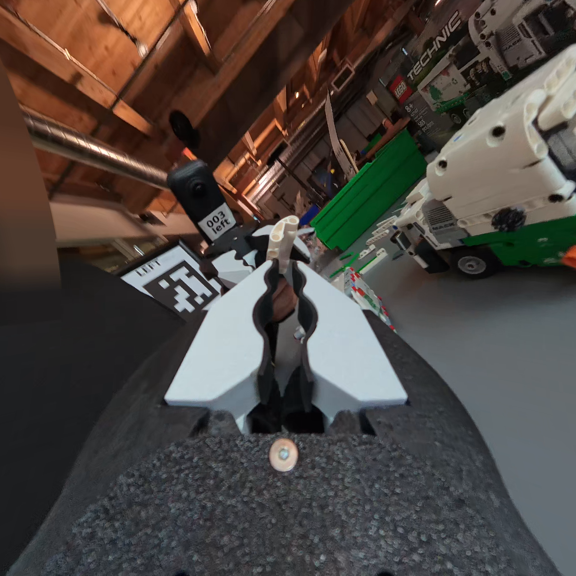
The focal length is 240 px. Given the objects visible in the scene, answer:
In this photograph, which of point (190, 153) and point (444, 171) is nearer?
point (444, 171)

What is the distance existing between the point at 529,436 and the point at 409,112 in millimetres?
572

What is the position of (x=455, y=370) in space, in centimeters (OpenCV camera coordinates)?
(10.6, 5.3, 15.4)

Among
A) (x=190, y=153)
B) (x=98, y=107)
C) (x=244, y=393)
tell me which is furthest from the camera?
(x=190, y=153)

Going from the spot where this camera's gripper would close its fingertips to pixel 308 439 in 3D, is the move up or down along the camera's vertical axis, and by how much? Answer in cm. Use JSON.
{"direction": "down", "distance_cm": 4.8}

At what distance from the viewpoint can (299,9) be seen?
342.0 cm

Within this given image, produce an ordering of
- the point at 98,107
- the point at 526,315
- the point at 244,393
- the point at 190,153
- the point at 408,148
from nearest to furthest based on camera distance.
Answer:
the point at 244,393 → the point at 526,315 → the point at 408,148 → the point at 98,107 → the point at 190,153

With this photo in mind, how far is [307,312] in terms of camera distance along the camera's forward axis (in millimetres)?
100

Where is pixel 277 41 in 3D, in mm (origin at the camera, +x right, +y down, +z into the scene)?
(-155, -3586, 3516)

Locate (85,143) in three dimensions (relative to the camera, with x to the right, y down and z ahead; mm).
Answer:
(-1774, -1262, 2112)

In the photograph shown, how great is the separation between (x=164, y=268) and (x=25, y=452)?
0.575 metres

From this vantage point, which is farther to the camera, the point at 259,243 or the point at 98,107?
the point at 98,107

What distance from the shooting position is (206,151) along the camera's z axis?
4.165m

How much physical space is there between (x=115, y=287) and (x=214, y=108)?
4477 mm

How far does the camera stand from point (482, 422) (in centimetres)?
12.3

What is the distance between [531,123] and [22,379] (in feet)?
1.157

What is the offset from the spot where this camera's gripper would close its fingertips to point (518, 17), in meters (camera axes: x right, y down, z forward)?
(0.263, -0.292, 0.122)

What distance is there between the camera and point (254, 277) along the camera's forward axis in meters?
0.115

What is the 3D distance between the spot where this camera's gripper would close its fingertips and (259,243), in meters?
0.090

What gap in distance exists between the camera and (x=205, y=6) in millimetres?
2894

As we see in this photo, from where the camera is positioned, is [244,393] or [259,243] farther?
[259,243]

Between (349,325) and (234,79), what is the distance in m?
4.795

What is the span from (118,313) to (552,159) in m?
0.389

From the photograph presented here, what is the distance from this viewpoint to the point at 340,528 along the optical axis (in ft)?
0.133

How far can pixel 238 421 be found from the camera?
0.074 meters

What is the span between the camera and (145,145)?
144.91 inches

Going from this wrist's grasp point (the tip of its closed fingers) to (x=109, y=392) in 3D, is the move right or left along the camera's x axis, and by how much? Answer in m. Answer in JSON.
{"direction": "left", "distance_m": 0.158}
